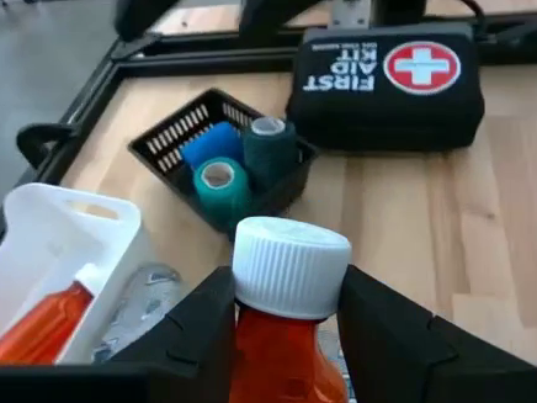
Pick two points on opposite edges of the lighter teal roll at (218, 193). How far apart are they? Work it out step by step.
Real span ≈ 4.7 cm
Endpoints: (204, 208), (243, 169)
Span in the image = √((243 - 204)² + (208 - 169)²) = 55 px
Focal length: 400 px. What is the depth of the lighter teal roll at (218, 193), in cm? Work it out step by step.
Depth = focal length × real span / span in the image = 400 × 4.7 / 55 = 34.2 cm
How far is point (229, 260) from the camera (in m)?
0.350
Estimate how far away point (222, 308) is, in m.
0.078
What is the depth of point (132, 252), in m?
0.282
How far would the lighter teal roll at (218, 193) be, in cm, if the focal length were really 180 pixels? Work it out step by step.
Depth = focal length × real span / span in the image = 180 × 4.7 / 55 = 15.4 cm
